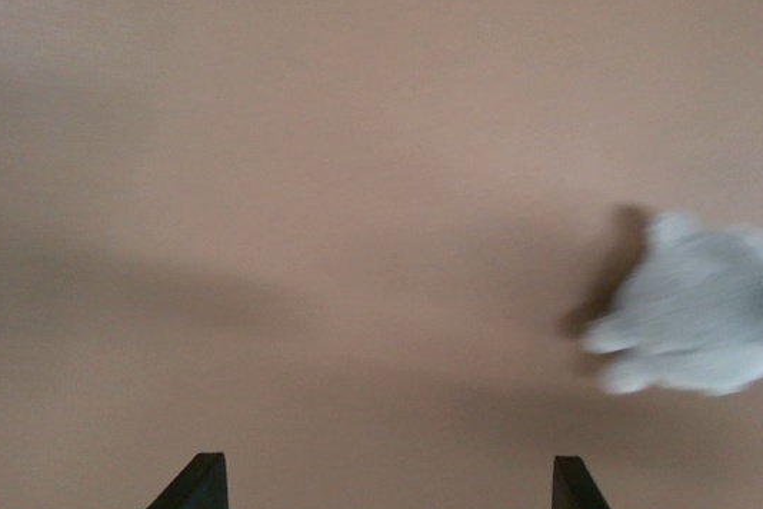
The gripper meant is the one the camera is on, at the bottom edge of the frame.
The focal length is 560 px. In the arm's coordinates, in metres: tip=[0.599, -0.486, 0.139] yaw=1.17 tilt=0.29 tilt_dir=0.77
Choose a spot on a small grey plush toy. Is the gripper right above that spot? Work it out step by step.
Small grey plush toy: at (716, 308)
Going straight down, the gripper lands at: (336, 344)
Gap right in the image ≈ 0.192 m
Gap up in the image ≈ 0.017 m
Image right, in the arm's axes = (cos(yaw), sin(yaw)) = (cos(1.17), sin(1.17)) = (0.390, 0.921)
Image up, in the arm's axes = (-sin(yaw), cos(yaw)) = (-0.921, 0.390)
Move = gap right * image right + gap up * image up = 0.192 * (0.390, 0.921) + 0.017 * (-0.921, 0.390) = (0.059, 0.183) m
Goal = tip + move = (0.599, -0.486) + (0.059, 0.183) = (0.658, -0.303) m
Distance to move = sqrt(0.059^2 + 0.183^2) = 0.192 m
Lined up (within 0.02 m)? 0.192 >= 0.02, so no
